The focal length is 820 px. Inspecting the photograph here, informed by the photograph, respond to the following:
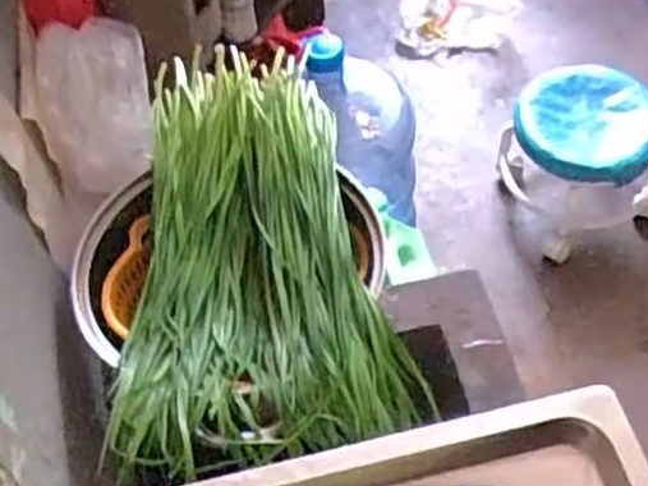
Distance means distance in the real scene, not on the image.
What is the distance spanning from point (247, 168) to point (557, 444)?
460 millimetres

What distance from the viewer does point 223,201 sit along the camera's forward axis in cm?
86.4

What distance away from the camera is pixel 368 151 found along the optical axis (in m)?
1.298

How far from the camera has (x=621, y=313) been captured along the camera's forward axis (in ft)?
4.694

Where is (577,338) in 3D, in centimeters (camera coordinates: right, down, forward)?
(44.8, 16.8, 141.7)

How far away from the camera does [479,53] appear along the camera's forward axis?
189.3 centimetres

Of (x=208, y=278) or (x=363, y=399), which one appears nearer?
(x=363, y=399)

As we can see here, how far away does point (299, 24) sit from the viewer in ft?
5.317

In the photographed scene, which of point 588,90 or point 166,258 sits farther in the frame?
point 588,90

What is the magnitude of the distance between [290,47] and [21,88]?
2.738 ft

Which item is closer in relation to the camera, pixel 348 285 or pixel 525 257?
pixel 348 285

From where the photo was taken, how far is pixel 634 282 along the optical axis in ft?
4.795

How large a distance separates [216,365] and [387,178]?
0.667 metres

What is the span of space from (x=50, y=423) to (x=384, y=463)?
330mm

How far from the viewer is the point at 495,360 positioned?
3.115ft

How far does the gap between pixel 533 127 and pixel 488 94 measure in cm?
42.1

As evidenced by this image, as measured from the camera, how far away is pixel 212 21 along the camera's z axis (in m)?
1.349

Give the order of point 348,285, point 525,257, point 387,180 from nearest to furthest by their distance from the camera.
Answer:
point 348,285
point 387,180
point 525,257

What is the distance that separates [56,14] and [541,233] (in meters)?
0.938

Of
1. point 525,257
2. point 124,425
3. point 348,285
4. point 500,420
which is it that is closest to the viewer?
point 500,420

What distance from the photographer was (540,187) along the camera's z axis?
5.216ft

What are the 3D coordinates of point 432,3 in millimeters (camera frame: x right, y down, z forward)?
(260, -570, 1929)

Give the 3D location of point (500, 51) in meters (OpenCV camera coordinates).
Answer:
(0.414, -0.448, 1.888)
